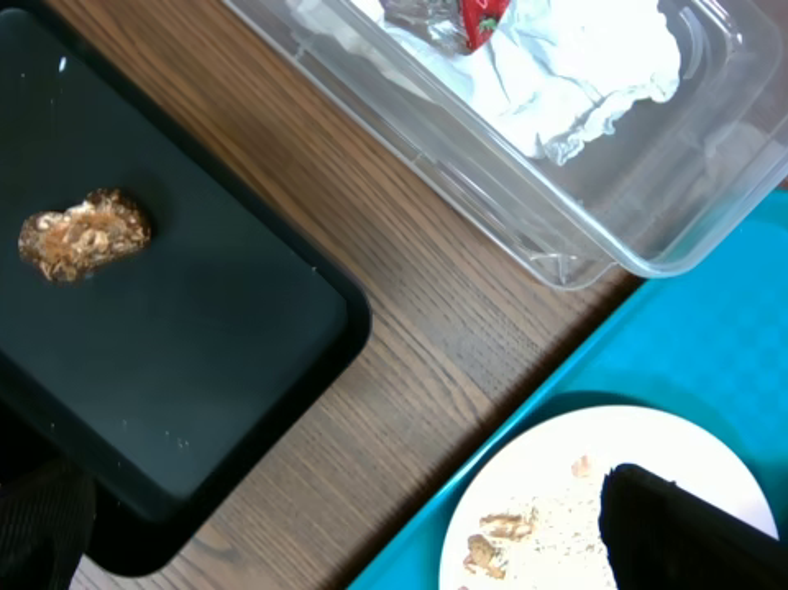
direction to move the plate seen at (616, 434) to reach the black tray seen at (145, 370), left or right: left
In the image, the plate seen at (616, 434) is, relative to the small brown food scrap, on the right.
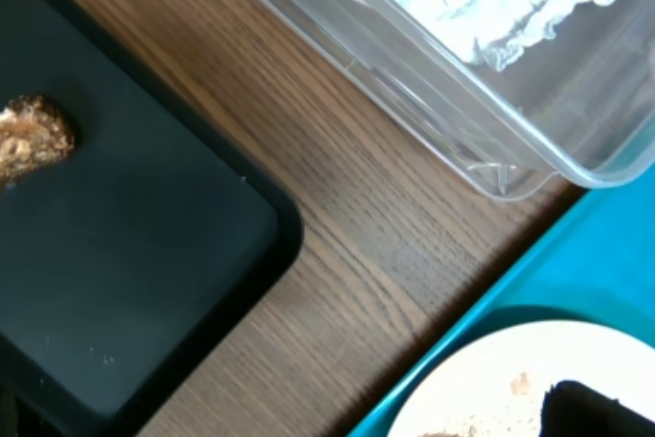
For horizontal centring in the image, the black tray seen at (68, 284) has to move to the right.
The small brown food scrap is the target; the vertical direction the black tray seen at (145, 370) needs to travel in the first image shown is up.
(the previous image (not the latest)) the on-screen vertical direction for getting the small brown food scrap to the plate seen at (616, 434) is down
